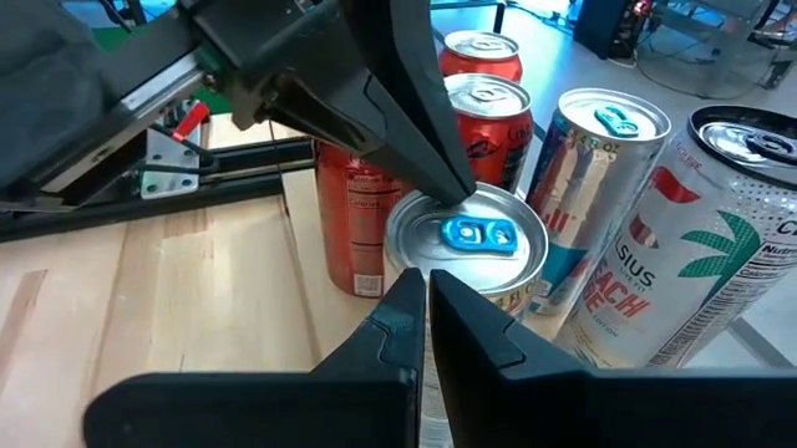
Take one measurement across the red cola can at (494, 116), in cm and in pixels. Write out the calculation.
Real size: about 7.1 cm
Edges: (482, 73), (515, 187)
Apparent size = sqrt((515 - 482)^2 + (187 - 73)^2) = 119 px
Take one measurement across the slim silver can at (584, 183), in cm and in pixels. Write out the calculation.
Real size: about 13.5 cm
Edges: (530, 307), (624, 93)
Apparent size = sqrt((624 - 530)^2 + (307 - 93)^2) = 234 px
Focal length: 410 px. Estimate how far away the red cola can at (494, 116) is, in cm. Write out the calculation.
Depth = focal length * real size / apparent size = 410 * 7.1 / 119 = 24.5 cm
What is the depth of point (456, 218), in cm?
13.5
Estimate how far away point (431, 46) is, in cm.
12.1
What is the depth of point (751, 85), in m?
2.58
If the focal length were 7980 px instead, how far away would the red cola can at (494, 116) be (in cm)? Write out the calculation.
Depth = focal length * real size / apparent size = 7980 * 7.1 / 119 = 476.1 cm
